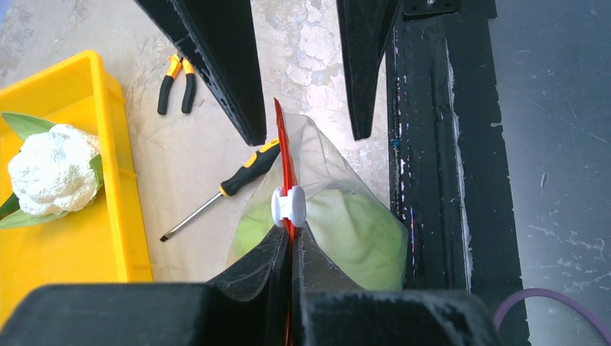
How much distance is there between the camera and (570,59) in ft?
1.15

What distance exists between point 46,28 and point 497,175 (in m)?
0.76

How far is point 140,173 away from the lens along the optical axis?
0.42 meters

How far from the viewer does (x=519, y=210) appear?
31.5cm

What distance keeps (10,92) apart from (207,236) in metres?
0.35

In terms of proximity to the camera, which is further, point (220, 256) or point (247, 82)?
point (220, 256)

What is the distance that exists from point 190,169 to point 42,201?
16.8cm

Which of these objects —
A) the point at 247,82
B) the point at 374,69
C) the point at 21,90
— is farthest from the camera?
the point at 21,90

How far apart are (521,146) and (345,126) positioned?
0.638ft

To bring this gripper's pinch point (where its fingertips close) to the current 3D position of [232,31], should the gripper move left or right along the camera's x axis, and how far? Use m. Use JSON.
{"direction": "left", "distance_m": 0.020}

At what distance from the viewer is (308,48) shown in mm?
432

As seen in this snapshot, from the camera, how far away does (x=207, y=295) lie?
3.4 centimetres

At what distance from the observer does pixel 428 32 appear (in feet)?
1.30

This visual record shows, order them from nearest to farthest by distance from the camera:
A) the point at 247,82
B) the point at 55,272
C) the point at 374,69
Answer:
the point at 374,69, the point at 247,82, the point at 55,272

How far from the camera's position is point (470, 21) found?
38.8 centimetres

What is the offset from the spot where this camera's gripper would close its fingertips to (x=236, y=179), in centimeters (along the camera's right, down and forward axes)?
(-8.0, -1.8, 22.3)

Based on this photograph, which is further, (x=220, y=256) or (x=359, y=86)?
(x=220, y=256)

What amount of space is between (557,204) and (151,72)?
55.2cm

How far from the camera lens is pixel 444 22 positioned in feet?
1.29

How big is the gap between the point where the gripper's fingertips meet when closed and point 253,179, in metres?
0.24

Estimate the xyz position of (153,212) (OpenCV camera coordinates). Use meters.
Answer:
(-0.203, 0.049, 0.401)

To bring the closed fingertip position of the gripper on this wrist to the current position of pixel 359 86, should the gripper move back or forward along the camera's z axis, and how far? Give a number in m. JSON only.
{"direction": "back", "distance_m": 0.047}

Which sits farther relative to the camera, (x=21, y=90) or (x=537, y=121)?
(x=21, y=90)

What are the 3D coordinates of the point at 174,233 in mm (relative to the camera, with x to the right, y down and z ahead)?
(-169, 74, 386)

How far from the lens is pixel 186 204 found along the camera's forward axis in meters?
0.40

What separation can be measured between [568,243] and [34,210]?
583mm

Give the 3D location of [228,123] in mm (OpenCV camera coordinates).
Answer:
(-110, -68, 419)
